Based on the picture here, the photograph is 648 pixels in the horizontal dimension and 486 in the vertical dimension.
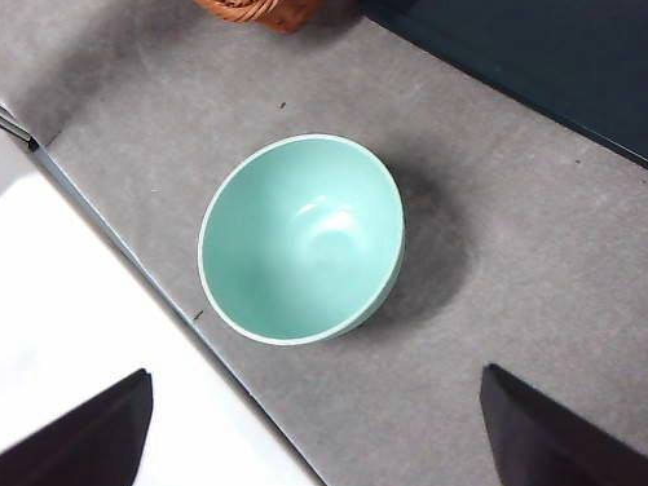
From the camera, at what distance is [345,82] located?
40.1 cm

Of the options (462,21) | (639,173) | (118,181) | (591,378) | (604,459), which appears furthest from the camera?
(118,181)

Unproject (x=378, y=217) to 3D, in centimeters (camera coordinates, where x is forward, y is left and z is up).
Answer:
(34.4, -3.2, 1.5)

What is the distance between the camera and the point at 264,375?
13.99 inches

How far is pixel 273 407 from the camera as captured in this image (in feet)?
1.137

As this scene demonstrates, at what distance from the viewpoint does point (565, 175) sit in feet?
1.073

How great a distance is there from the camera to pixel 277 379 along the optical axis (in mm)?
352

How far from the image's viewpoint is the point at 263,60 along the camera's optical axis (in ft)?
1.422

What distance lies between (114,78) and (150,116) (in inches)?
2.41

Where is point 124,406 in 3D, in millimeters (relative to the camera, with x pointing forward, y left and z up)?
(105, 36, -30)

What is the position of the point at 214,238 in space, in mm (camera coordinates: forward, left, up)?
(340, 64, 3)

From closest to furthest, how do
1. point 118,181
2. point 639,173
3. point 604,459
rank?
point 604,459, point 639,173, point 118,181

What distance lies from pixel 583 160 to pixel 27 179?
0.421 meters

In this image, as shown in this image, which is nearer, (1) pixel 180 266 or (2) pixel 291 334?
(2) pixel 291 334

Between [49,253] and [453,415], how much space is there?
323 millimetres

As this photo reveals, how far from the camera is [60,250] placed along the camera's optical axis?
0.446 metres

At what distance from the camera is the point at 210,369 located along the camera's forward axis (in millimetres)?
369

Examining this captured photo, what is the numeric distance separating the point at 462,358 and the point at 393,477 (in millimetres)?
73

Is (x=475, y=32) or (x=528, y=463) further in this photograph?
(x=475, y=32)

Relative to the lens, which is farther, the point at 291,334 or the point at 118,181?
the point at 118,181

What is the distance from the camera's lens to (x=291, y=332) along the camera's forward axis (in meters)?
0.314

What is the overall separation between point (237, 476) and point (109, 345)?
0.133 metres
